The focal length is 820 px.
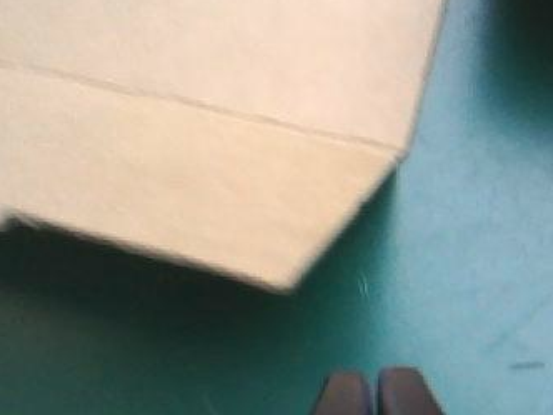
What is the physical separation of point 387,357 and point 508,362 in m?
0.03

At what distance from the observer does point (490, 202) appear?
242 millimetres

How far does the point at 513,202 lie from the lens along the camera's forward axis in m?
0.24

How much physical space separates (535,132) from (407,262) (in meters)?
0.06

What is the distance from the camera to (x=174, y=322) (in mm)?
249

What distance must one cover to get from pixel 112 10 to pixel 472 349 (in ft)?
0.54

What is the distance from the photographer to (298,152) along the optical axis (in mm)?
239

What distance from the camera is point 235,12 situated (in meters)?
0.28

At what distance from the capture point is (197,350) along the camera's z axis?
0.24 metres

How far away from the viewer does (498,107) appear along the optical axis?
251 millimetres

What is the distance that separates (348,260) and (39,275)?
0.10 m

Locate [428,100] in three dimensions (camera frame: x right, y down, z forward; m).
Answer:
(0.048, -0.034, 0.255)

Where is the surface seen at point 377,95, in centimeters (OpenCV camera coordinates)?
(3.2, -3.5, 25.9)

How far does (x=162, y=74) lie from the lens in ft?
0.91

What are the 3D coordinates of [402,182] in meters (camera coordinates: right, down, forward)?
(0.038, -0.008, 0.249)

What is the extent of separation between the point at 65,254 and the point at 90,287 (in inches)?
0.55

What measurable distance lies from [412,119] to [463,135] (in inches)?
0.67

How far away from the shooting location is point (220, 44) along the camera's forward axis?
0.28m
